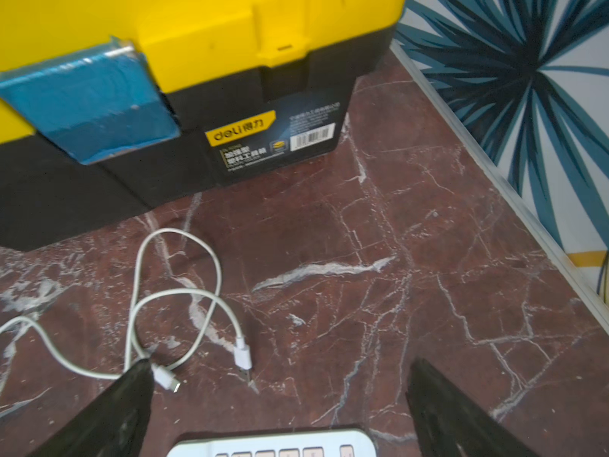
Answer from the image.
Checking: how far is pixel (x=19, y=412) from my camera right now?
Pixel (x=19, y=412) appears at a camera distance of 0.184 m.

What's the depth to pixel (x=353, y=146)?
The camera sees pixel (x=353, y=146) at a depth of 0.283 m.

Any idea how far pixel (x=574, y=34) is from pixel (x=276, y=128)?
In the real scene, pixel (x=574, y=34) and pixel (x=276, y=128) are separated by 0.255 m, point to point.

